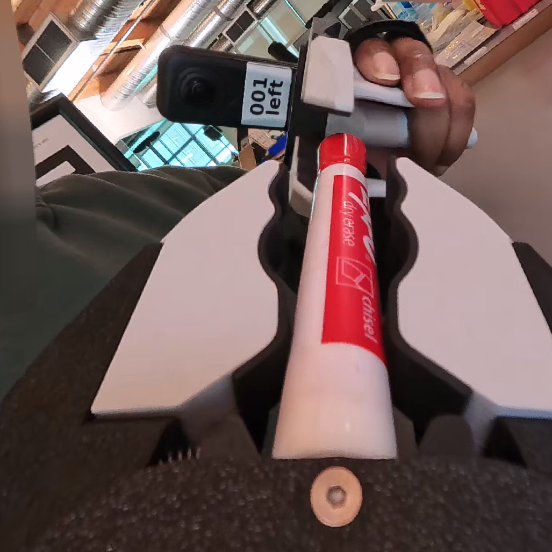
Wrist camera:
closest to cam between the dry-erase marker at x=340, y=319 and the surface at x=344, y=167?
The dry-erase marker at x=340, y=319 is nearer the lens.
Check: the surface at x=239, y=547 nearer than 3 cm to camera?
no
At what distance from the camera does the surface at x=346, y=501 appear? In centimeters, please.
Looks like 5.7 cm.
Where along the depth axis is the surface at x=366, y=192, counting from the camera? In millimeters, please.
Looks like 121 mm.
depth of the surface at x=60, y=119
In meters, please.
Approximately 0.692 m.
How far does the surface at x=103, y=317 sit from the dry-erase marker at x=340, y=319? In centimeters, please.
Straight line: 4.2 cm.
